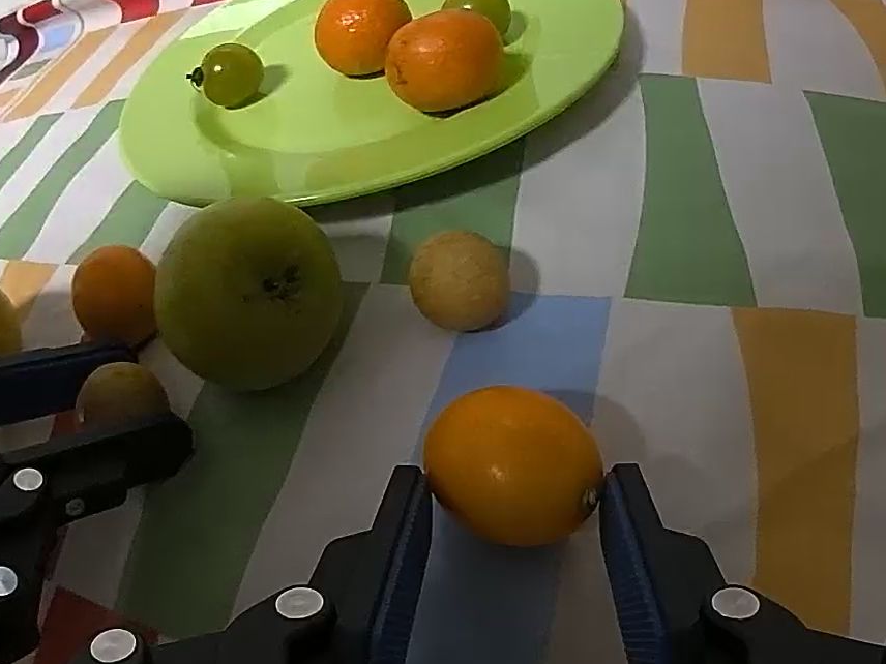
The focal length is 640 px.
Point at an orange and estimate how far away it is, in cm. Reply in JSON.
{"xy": [511, 464], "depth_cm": 11.0}
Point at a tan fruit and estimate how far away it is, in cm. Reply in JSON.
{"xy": [461, 280], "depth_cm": 15.5}
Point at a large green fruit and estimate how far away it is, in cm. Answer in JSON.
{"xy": [246, 293], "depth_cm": 13.4}
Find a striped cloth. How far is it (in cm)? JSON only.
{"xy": [867, 241], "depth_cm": 17.5}
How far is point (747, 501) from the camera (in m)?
0.13
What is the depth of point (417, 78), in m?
0.20
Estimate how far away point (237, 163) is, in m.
0.21
